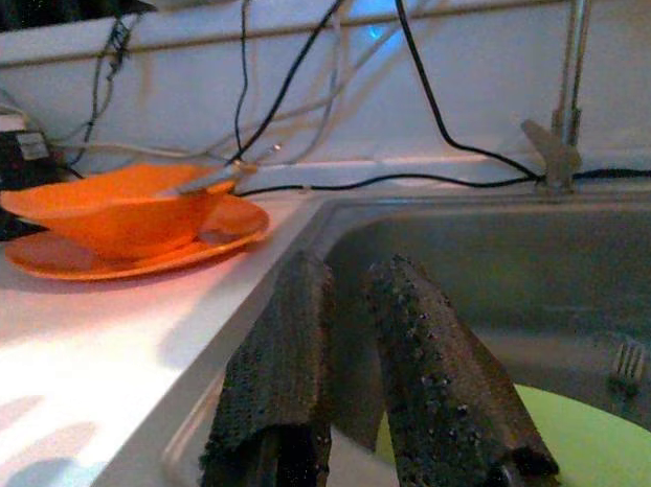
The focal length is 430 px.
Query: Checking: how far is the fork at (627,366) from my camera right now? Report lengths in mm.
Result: 448 millimetres
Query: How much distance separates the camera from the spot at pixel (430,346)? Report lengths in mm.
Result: 68 millimetres
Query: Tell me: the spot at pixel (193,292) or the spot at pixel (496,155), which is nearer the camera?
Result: the spot at pixel (193,292)
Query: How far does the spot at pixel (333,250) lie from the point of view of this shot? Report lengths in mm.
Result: 379 millimetres
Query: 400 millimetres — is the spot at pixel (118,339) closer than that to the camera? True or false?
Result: true
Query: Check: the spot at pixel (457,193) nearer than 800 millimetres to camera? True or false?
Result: true
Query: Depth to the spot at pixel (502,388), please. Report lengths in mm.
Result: 63 millimetres
